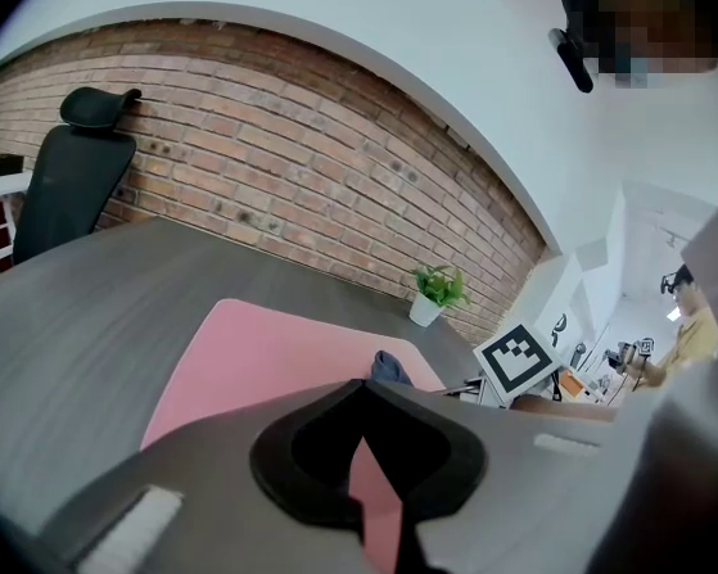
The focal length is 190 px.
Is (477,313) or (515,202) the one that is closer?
(515,202)

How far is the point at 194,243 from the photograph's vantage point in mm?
422

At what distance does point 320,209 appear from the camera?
23.39 inches

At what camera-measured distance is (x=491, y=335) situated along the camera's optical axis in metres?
1.148

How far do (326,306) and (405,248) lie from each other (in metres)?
0.413

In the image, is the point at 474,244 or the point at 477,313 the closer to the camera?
the point at 474,244

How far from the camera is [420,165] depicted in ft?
1.987

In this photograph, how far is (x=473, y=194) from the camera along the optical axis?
699 mm

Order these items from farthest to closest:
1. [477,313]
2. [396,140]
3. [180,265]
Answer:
[477,313]
[396,140]
[180,265]

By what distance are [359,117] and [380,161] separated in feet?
0.520

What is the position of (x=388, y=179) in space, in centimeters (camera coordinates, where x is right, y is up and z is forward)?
(9.9, 36.6, 60.4)

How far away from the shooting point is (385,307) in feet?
2.122

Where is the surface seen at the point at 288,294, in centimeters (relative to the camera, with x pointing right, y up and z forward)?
(-16.2, -1.8, 43.1)

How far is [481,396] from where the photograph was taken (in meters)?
0.153

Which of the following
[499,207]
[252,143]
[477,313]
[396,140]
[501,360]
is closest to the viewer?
[501,360]

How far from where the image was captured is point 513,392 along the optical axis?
0.132 meters

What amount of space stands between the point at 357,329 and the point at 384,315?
6.59 inches

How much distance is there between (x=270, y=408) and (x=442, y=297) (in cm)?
63.3

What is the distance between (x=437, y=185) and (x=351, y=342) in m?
0.644

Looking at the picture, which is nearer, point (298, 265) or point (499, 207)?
point (298, 265)

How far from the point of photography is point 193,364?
0.174m

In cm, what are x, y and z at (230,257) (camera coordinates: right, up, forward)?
(-34.0, 7.9, 45.7)

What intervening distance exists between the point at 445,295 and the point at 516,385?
51.0 cm
